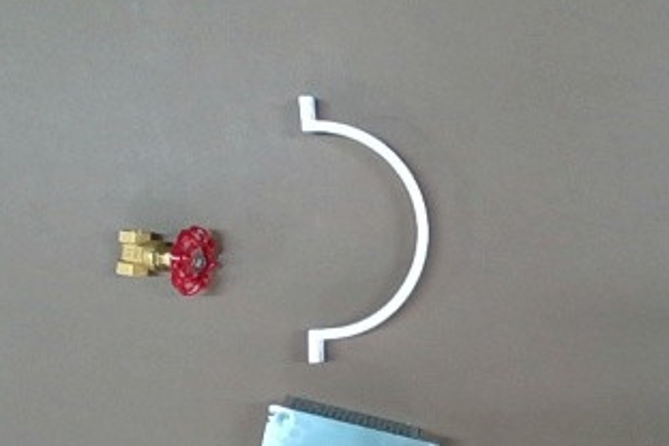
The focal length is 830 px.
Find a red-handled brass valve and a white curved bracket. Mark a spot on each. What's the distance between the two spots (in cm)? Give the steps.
Red-handled brass valve: pixel (144, 254), depth ~ 62.5 cm
White curved bracket: pixel (311, 125), depth ~ 60.4 cm
Gap across the image ~ 15.7 cm
Depth gap = 62.5 - 60.4 = 2.1 cm
Total distance = sqrt(gap across the image**2 + depth gap**2) = sqrt(15.7**2 + 2.1**2) = 15.8 cm
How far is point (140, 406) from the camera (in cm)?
66.8
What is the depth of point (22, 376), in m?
0.671
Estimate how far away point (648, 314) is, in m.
0.631
